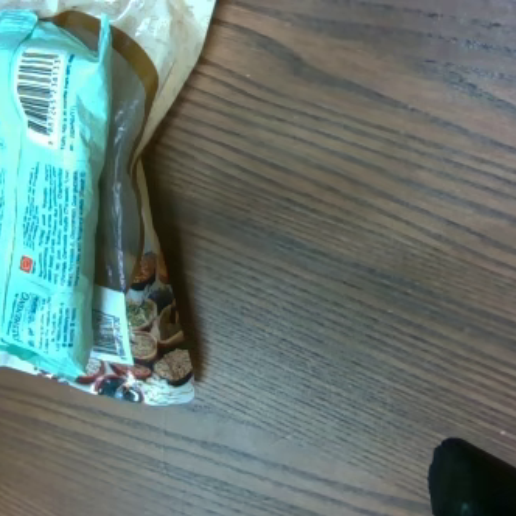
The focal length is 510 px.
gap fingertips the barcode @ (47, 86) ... 12 centimeters
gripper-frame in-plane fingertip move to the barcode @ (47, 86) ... 4 centimeters left / 6 centimeters up
